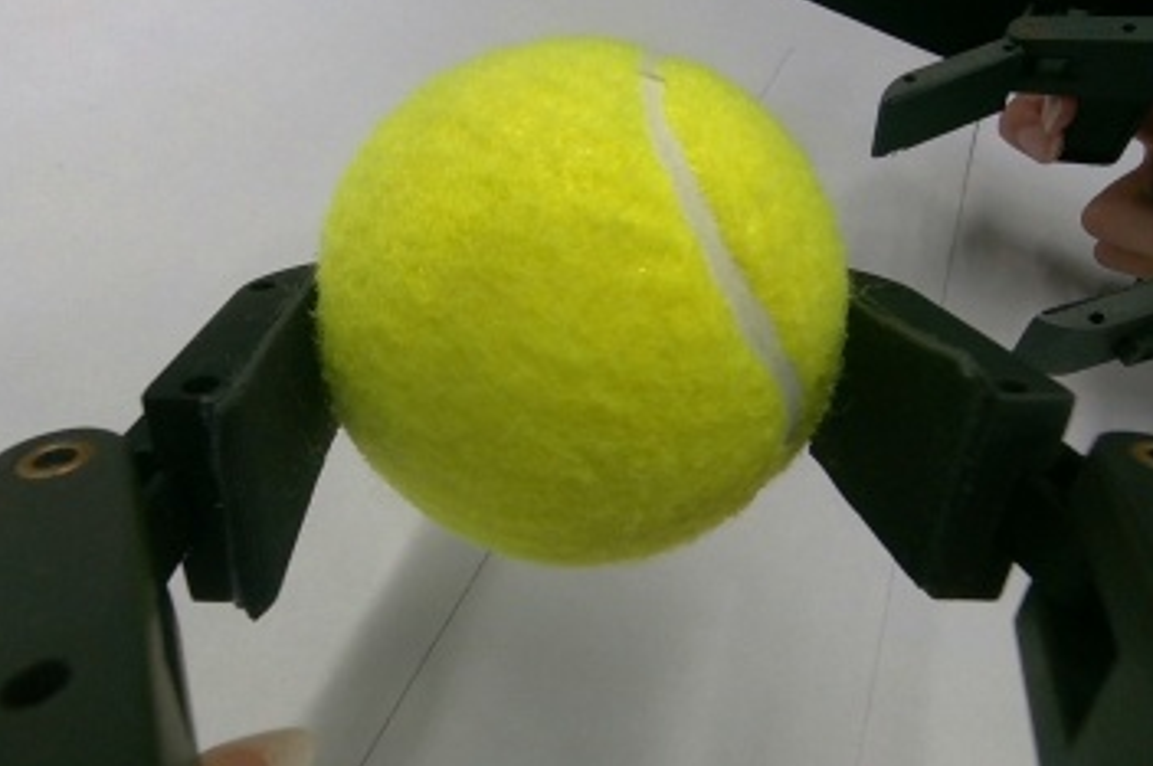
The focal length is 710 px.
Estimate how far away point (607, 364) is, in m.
0.069
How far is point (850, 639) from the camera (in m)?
0.171
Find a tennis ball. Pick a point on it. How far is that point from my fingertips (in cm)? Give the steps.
Where the fingertips would meet: pixel (552, 345), depth ≈ 10.8 cm
Tennis ball: pixel (584, 279), depth ≈ 6.8 cm
Ahead = object depth - fingertip depth = 6.8 - 10.8 = -4.0 cm
Right of the fingertips ≈ 0.1 cm
Down from the fingertips ≈ -0.5 cm
Distance = sqrt(ahead^2 + right^2 + down^2) = sqrt((-4.0)^2 + 0.1^2 + (-0.5)^2) = 4.0 cm
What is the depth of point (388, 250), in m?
0.075
